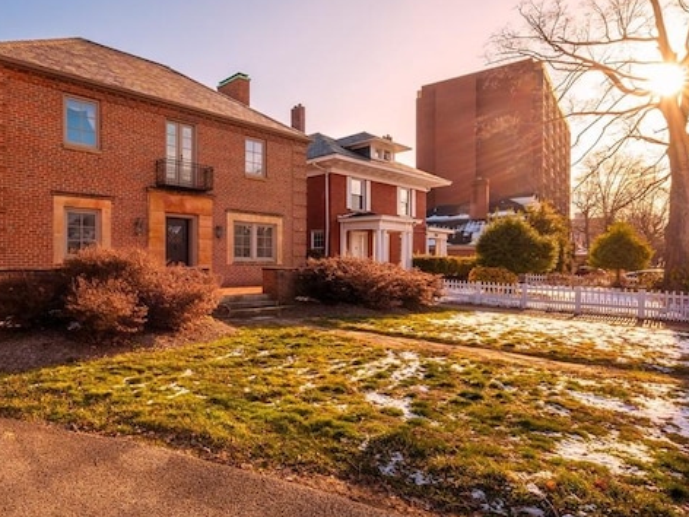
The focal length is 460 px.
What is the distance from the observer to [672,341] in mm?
10539

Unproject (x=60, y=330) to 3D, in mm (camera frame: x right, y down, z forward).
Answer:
(-5271, 1341, 8073)

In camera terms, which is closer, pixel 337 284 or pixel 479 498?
pixel 479 498

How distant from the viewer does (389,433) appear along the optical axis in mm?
4480

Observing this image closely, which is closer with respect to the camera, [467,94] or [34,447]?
[34,447]

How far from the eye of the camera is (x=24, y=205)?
10.9 meters

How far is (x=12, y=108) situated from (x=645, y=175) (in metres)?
22.1

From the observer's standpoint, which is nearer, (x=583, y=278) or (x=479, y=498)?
(x=479, y=498)

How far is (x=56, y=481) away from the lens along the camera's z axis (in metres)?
3.37

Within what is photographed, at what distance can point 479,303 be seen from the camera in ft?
56.6

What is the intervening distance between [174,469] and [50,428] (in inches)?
67.6

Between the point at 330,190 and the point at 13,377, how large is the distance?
58.3 ft

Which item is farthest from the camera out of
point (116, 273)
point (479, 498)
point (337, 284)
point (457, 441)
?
point (337, 284)

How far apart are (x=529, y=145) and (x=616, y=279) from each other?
2870cm

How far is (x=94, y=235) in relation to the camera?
12522mm

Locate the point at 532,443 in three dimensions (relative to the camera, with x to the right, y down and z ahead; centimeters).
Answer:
(166, 165, 443)

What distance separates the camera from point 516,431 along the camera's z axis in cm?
471

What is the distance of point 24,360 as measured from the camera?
22.2ft

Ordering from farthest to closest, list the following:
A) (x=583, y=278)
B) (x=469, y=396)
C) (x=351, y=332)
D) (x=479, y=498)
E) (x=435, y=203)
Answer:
(x=435, y=203)
(x=583, y=278)
(x=351, y=332)
(x=469, y=396)
(x=479, y=498)

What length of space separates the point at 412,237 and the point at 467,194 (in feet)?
97.5

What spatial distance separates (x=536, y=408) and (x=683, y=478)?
167 cm

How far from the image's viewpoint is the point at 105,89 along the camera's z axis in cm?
1245

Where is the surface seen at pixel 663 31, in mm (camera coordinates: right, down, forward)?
(11211, -8091, 17235)
